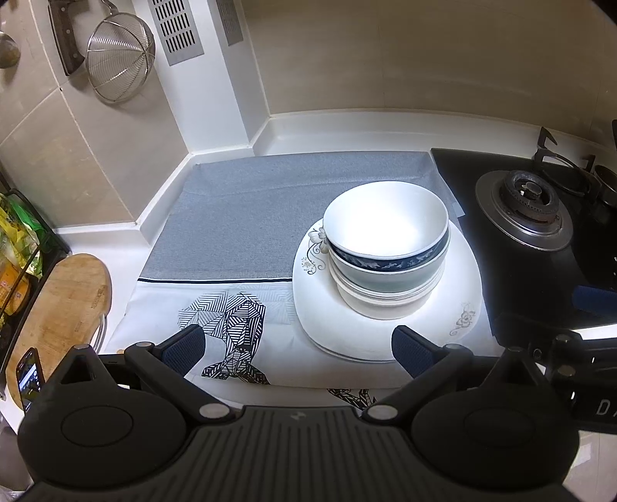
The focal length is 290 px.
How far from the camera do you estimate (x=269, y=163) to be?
0.564 meters

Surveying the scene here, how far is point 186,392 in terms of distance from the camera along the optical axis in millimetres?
73

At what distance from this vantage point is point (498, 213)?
0.417 meters

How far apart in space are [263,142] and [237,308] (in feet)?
1.310

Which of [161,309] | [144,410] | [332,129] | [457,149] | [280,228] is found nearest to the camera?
[144,410]

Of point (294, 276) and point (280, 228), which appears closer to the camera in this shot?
point (294, 276)

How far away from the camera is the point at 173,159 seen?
21.17 inches

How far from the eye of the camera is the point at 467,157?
1.747 feet

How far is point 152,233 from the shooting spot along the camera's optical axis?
1.580ft

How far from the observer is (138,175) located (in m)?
0.444

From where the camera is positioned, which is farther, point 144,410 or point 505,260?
point 505,260

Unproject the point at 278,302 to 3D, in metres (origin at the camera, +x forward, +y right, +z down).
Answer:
(0.372, -0.028, 0.042)

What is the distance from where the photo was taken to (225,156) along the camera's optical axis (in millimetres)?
579

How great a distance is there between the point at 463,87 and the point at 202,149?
605 mm

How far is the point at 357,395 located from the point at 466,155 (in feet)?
1.782

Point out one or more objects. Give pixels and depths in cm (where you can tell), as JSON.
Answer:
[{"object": "phone", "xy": [29, 379]}, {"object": "strainer", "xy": [120, 58], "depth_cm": 29.7}, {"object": "wooden board", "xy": [62, 309], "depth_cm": 41.1}]

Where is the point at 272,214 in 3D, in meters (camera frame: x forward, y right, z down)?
(0.484, -0.046, -0.090)

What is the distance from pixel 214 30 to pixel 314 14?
21.3cm
